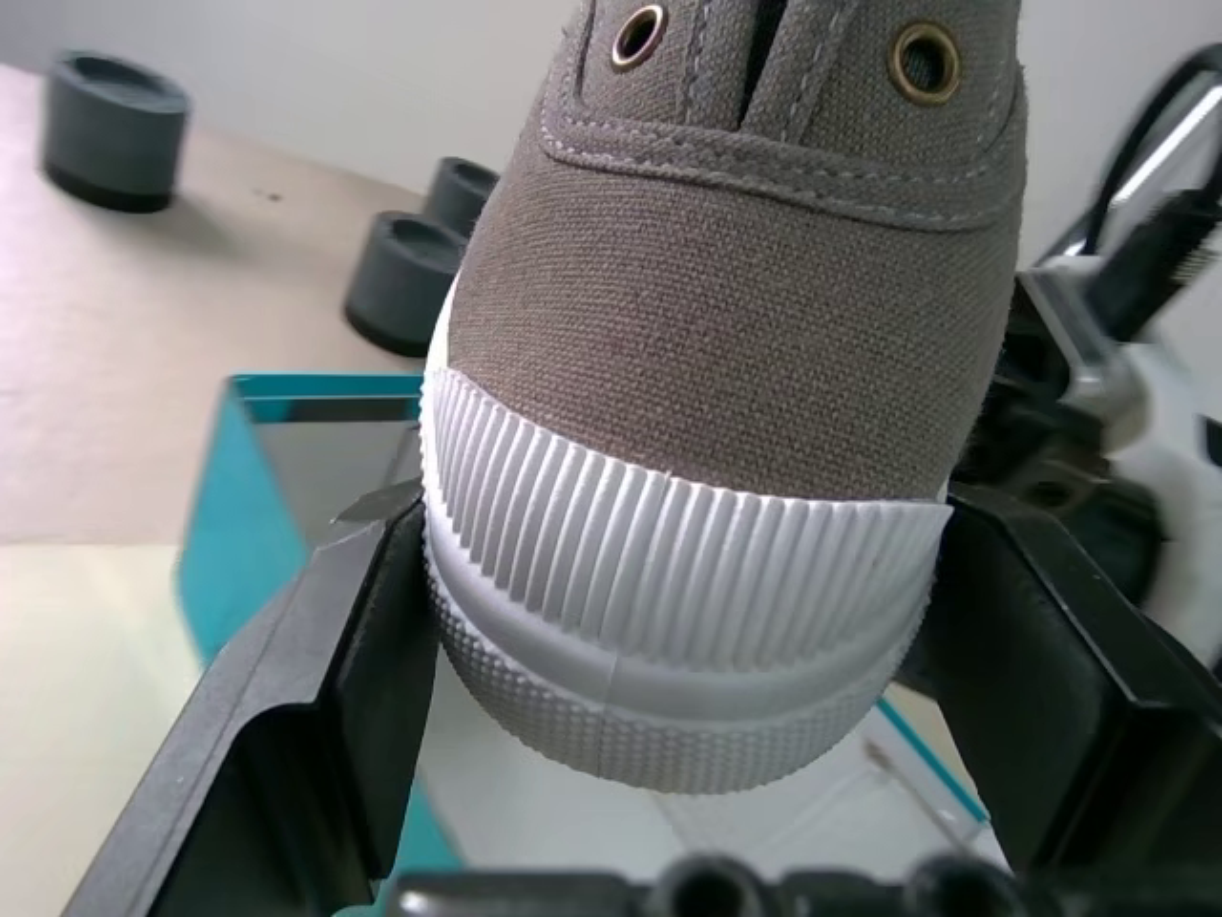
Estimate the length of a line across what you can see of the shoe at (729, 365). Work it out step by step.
Real size ≈ 5.6 cm
Endpoints: (454, 286), (966, 434)
Apparent size = √((966 - 454)² + (434 - 286)²) = 533 px
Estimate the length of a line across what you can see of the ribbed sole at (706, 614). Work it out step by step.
Real size ≈ 5.0 cm
Endpoints: (428, 502), (883, 686)
Apparent size = √((883 - 428)² + (686 - 502)²) = 491 px
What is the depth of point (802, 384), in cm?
6.5
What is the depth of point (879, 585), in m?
0.069
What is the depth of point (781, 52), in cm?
6.6
